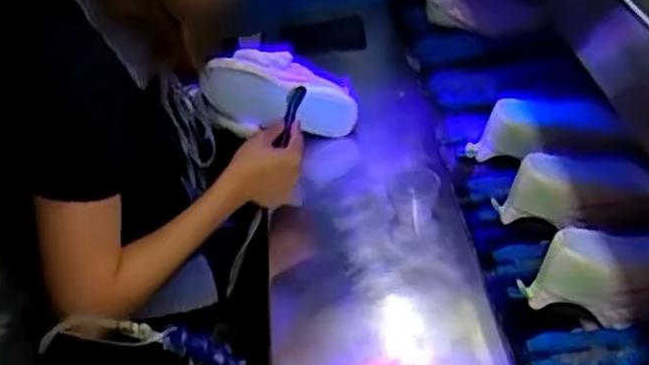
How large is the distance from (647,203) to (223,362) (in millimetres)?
495

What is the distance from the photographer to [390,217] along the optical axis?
875 mm

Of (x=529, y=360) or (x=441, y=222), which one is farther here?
(x=441, y=222)

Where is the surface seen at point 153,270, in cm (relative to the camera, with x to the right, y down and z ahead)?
(-17.8, 9.1, 79.9)

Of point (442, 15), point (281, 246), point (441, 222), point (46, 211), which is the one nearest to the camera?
point (46, 211)

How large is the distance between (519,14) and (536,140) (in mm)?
350

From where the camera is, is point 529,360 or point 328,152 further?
point 328,152

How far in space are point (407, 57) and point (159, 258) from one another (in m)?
0.59

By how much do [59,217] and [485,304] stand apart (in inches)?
16.91

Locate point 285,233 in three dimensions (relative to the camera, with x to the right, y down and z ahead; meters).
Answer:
(-0.049, 0.063, 0.957)

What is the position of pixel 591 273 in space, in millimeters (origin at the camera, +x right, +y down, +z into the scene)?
(255, 87, 730)

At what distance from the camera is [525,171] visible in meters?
0.82

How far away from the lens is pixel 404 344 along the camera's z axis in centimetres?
76.6

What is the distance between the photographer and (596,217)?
84.9cm

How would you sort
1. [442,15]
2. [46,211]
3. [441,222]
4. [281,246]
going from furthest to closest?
[442,15] > [281,246] > [441,222] > [46,211]

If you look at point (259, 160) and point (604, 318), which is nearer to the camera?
point (604, 318)

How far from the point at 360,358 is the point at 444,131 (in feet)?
1.26

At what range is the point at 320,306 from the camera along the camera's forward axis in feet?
2.71

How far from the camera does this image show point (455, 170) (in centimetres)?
101.6

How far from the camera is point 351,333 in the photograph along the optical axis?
0.80 meters

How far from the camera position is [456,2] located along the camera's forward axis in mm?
1191

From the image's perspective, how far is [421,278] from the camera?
851 millimetres

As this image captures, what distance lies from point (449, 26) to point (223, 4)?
0.52m
